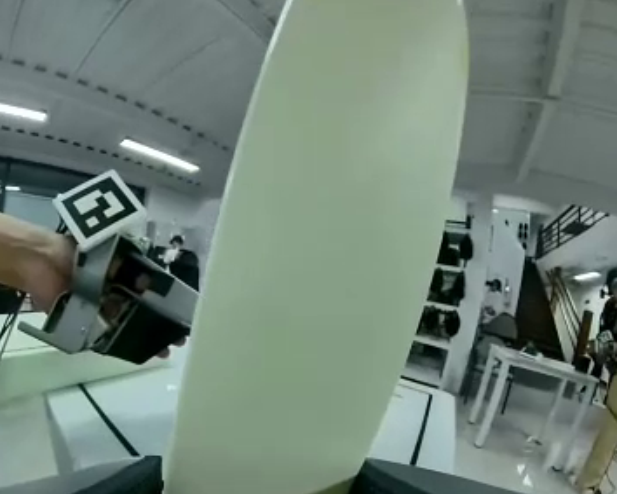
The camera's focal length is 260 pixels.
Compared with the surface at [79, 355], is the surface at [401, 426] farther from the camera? Yes
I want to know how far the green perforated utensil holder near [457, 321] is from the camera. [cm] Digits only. Not in this picture
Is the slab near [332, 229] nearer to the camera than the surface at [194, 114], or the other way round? slab near [332, 229]
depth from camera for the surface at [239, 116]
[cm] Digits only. 318.8
